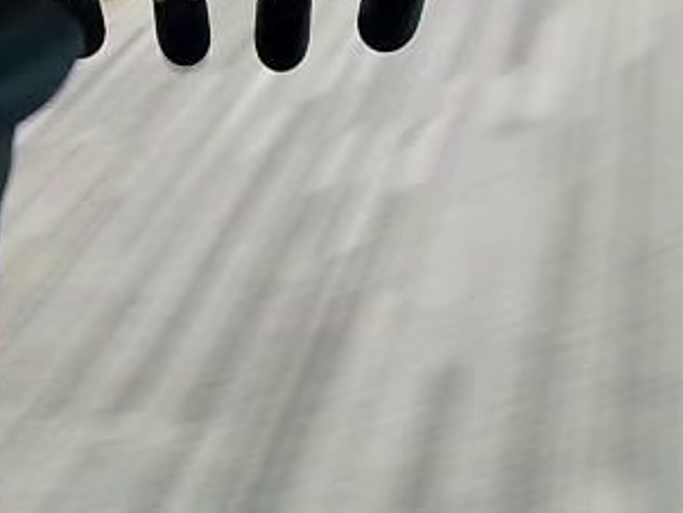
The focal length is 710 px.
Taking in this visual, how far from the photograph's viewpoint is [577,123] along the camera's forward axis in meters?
0.887

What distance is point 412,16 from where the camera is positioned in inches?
6.77

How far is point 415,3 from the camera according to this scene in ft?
0.552

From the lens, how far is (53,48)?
2.43 inches

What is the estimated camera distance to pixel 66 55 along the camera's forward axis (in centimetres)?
6.6

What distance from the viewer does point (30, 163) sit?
1103 millimetres
